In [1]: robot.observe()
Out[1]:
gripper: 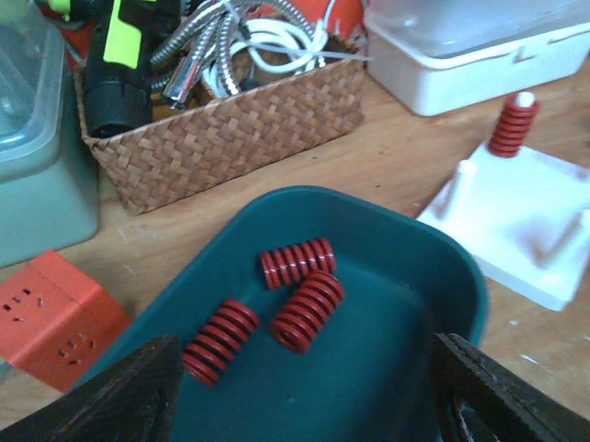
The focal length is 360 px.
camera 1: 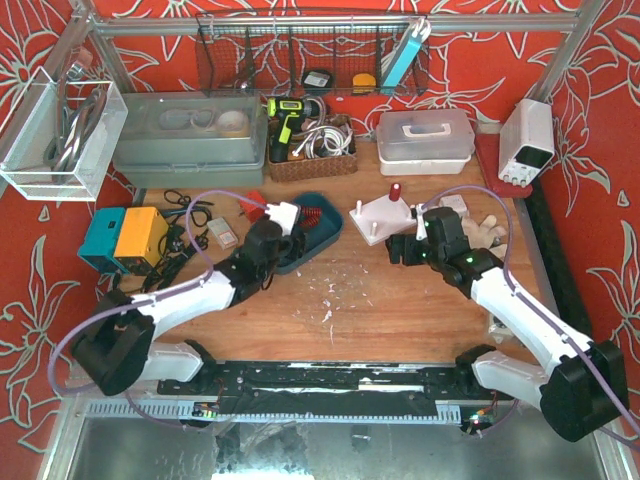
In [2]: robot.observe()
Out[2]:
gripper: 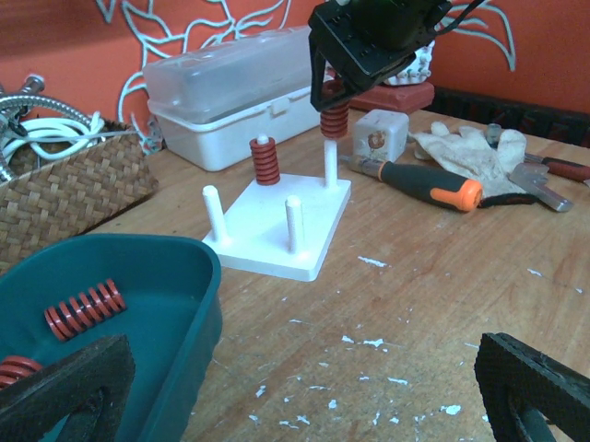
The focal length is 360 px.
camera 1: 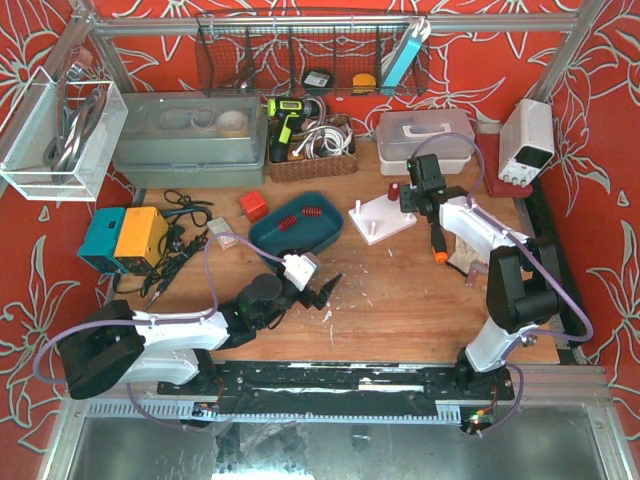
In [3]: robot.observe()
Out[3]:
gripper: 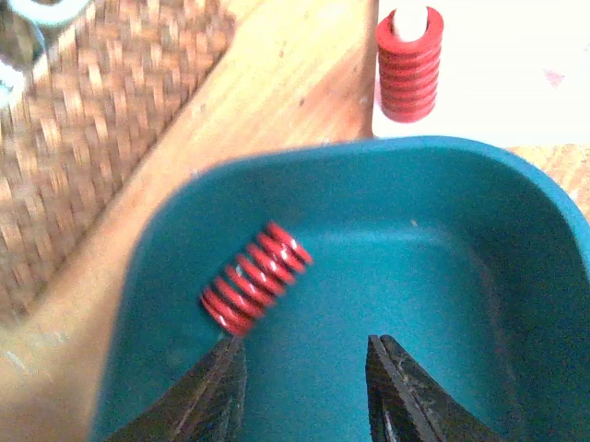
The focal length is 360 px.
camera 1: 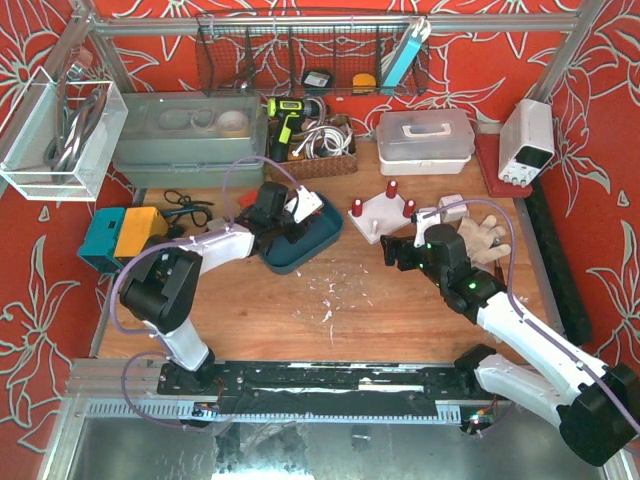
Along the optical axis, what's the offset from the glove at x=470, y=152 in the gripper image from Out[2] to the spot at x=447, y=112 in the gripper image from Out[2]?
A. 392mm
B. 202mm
B
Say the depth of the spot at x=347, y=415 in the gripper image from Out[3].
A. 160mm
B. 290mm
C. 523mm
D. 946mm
A
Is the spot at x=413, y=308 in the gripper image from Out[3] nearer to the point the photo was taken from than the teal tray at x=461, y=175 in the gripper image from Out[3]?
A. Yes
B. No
B
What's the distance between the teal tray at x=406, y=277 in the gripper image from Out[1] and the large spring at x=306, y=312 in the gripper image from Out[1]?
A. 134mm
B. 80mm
B
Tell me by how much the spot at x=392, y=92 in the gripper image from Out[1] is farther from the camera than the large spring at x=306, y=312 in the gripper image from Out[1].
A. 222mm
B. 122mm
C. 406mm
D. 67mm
A
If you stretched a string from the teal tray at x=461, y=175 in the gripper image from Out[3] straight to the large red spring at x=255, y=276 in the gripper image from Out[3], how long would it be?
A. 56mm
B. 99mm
B
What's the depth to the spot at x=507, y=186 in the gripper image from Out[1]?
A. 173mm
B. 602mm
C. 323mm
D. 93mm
C
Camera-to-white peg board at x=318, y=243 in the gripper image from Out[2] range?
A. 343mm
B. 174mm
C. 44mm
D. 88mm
A
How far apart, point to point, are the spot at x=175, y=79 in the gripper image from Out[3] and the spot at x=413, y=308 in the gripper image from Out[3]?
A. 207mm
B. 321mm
A
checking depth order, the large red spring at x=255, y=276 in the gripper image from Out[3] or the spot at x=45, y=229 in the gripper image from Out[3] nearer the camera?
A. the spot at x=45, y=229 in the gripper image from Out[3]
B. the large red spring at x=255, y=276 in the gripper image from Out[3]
B
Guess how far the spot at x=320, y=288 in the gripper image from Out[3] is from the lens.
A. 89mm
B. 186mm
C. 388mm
B
